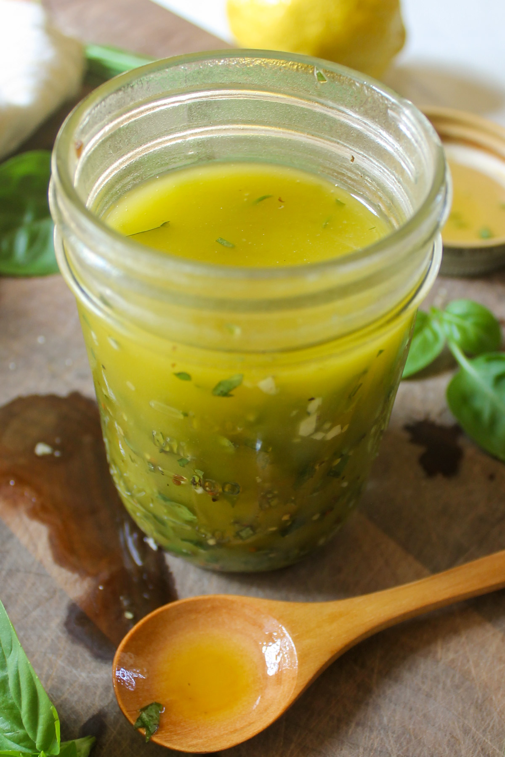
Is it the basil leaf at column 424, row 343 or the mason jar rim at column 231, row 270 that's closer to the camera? The mason jar rim
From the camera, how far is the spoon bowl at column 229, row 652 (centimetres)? 24.7 cm
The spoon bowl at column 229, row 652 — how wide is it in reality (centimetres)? 4.1 cm
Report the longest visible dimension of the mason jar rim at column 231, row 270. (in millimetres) 70 mm
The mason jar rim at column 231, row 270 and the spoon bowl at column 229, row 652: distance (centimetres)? 9.7 cm
